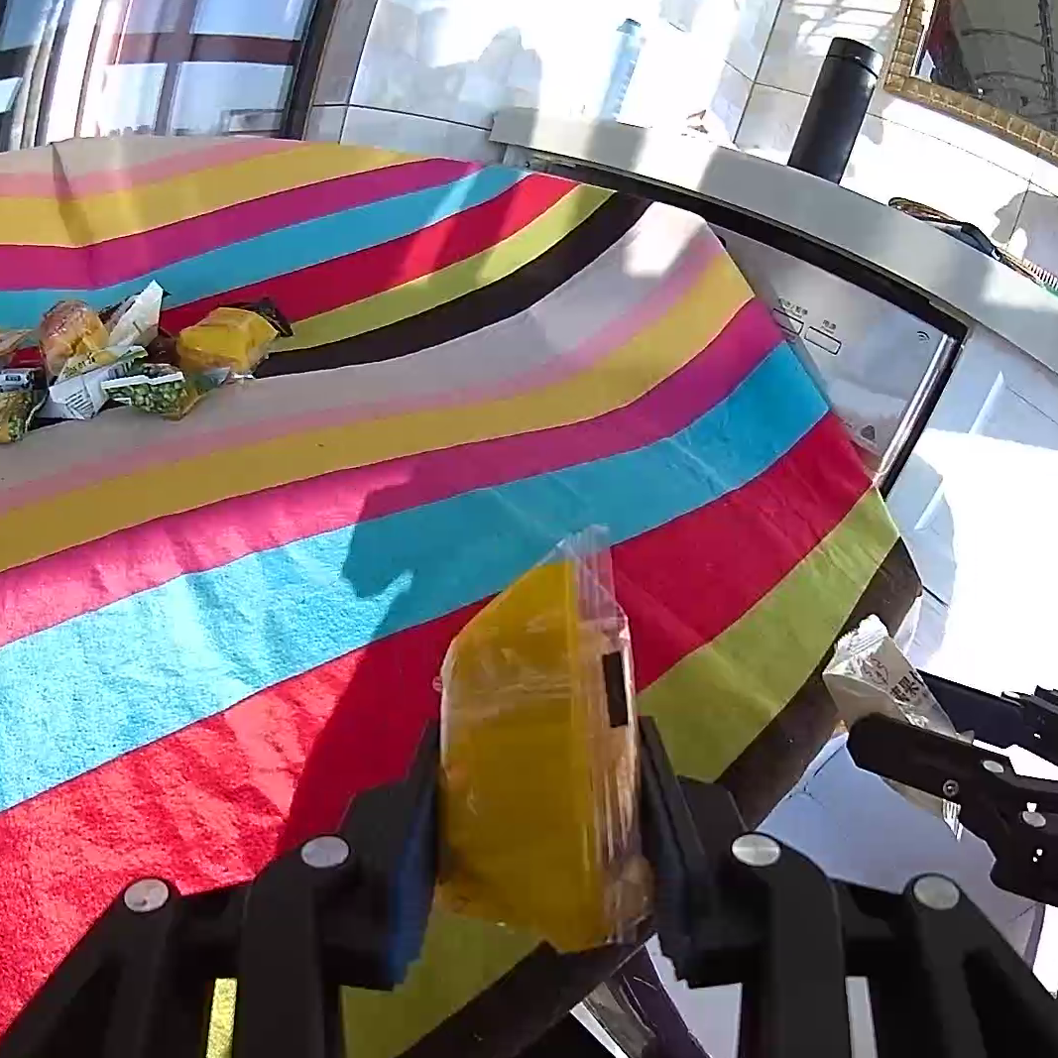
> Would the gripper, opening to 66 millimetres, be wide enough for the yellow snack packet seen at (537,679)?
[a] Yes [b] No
[a]
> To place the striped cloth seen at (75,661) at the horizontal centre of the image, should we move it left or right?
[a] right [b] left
[a]
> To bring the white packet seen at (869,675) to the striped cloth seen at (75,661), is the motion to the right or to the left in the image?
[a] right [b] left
[b]
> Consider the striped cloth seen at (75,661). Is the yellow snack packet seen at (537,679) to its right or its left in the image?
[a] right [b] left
[a]
